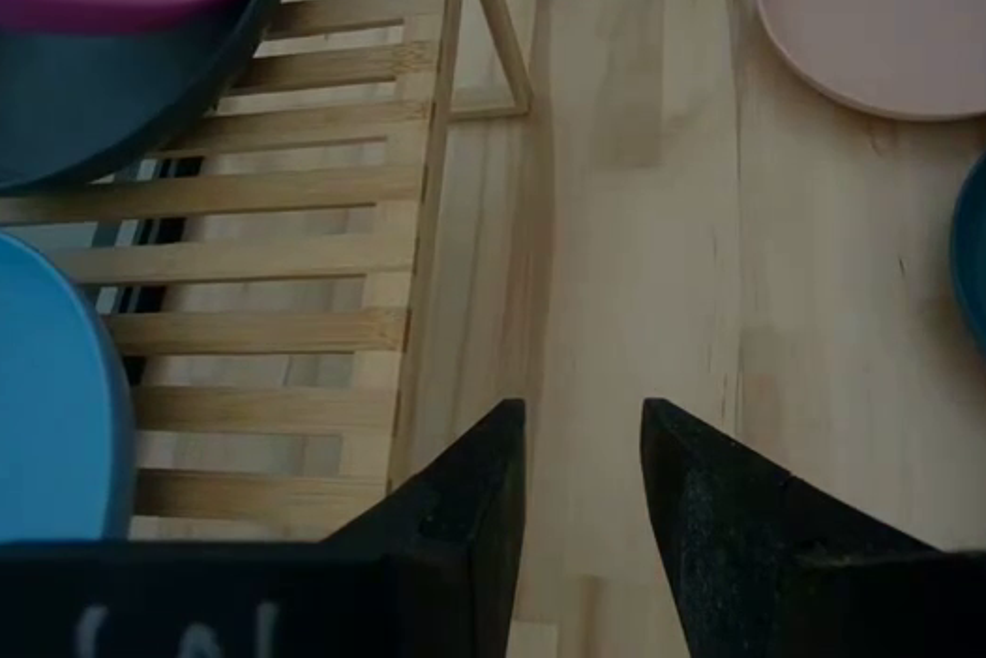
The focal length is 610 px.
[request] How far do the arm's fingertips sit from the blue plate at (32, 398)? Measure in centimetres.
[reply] It's 19.1 centimetres.
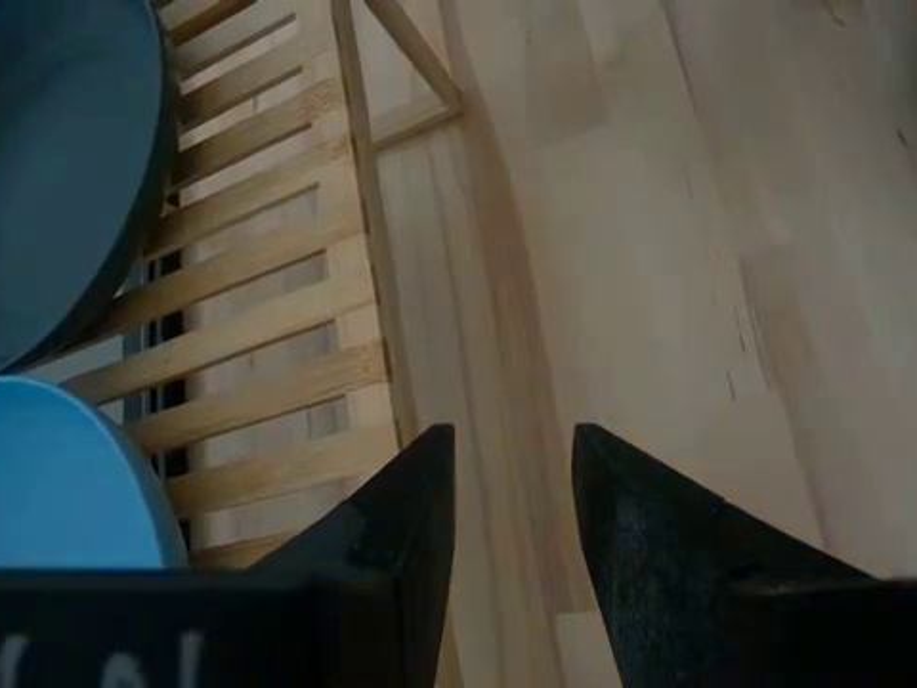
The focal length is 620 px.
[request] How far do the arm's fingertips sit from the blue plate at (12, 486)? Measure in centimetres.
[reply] It's 22.6 centimetres.
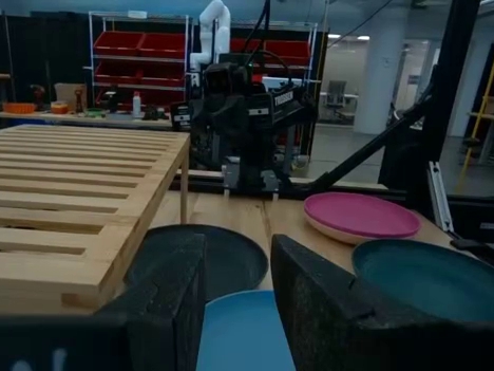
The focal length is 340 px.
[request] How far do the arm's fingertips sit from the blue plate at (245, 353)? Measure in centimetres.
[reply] It's 23.7 centimetres.
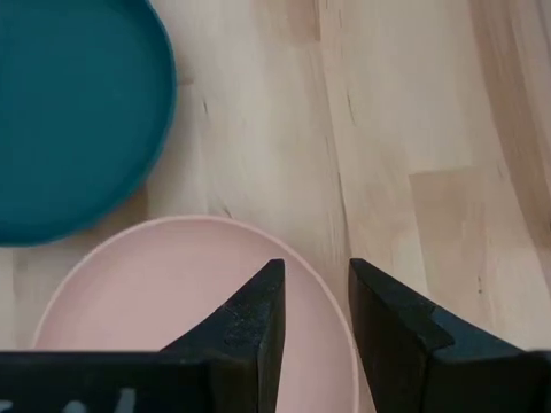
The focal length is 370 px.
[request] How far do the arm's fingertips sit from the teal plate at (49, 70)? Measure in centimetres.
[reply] It's 26.2 centimetres.
